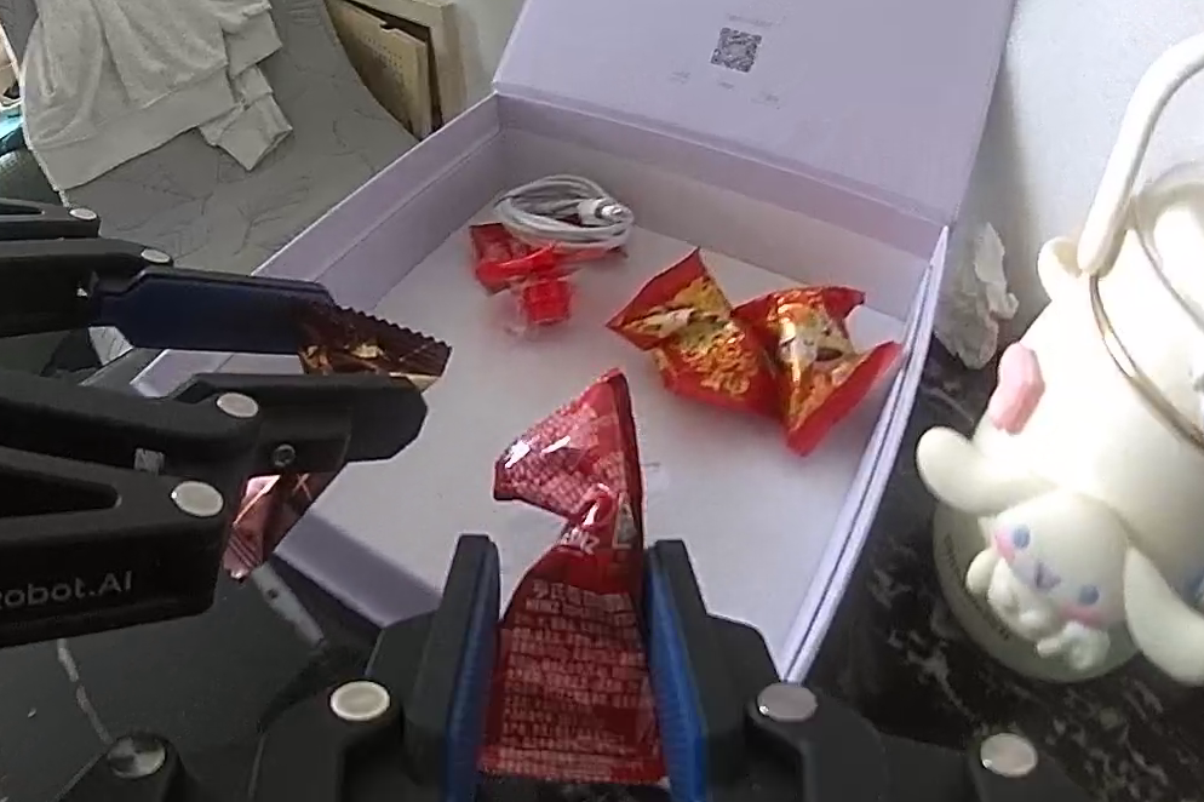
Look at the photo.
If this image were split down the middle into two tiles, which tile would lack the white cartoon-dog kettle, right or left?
left
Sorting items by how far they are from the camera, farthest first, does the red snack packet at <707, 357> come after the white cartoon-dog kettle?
no
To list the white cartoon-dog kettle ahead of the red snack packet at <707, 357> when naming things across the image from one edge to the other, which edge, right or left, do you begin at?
right
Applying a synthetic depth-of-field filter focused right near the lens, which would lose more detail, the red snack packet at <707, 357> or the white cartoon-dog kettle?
the red snack packet
